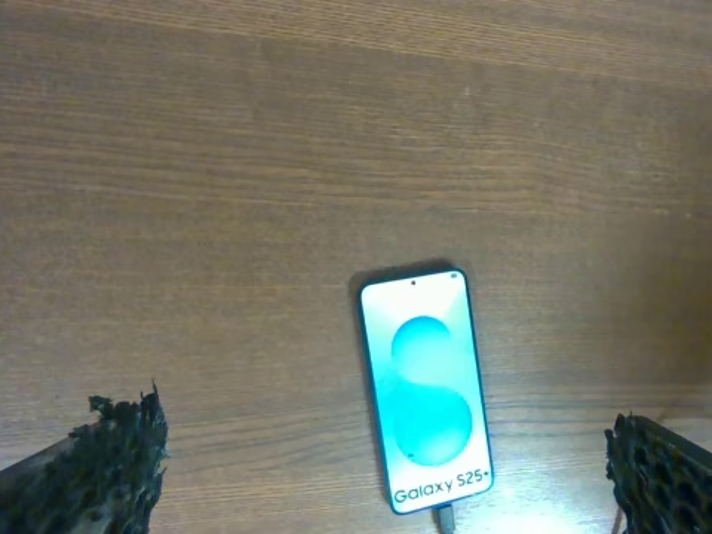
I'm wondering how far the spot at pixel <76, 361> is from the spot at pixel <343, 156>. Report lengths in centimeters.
~20 cm

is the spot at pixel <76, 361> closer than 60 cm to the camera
yes

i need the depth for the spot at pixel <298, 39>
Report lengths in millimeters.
The camera is 314 mm from the spot at pixel <298, 39>.

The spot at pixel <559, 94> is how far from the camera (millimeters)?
345 mm or so.

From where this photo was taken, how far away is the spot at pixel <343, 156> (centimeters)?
The depth is 32 cm.

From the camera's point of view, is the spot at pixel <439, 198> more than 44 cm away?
no

